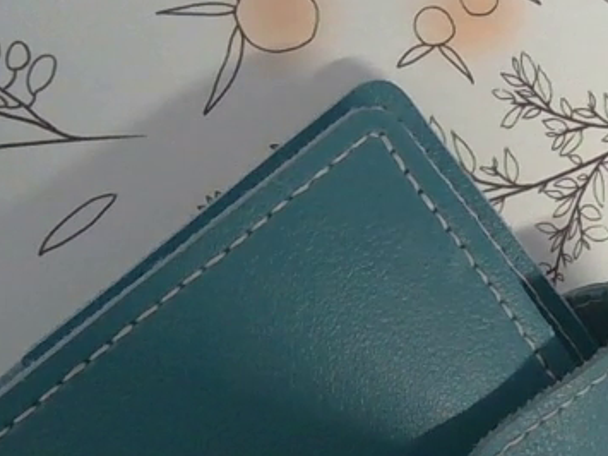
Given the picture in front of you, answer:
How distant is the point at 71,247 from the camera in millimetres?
99

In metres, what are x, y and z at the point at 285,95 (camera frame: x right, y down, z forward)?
(-0.002, -0.018, 0.104)

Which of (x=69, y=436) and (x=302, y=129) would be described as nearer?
(x=69, y=436)

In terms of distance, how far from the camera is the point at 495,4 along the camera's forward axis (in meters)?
0.111

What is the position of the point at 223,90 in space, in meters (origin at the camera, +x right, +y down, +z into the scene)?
(-0.010, -0.018, 0.103)

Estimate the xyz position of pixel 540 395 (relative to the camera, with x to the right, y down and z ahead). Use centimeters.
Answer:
(3.0, 2.1, 9.1)

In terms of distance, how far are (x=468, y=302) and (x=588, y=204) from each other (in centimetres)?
3.7

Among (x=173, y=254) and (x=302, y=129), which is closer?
(x=173, y=254)

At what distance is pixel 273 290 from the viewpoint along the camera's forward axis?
0.086 meters

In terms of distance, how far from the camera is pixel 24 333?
3.84 inches

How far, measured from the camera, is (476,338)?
90mm

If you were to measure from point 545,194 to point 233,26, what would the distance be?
0.168 feet

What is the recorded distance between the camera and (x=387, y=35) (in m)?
0.107

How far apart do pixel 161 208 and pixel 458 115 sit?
0.044 meters

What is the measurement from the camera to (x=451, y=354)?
0.090m

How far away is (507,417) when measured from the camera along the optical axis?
0.090m

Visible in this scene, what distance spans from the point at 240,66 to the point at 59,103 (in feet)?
0.073

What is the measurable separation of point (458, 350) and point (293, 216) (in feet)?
0.085

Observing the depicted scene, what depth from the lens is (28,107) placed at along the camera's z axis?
0.322ft
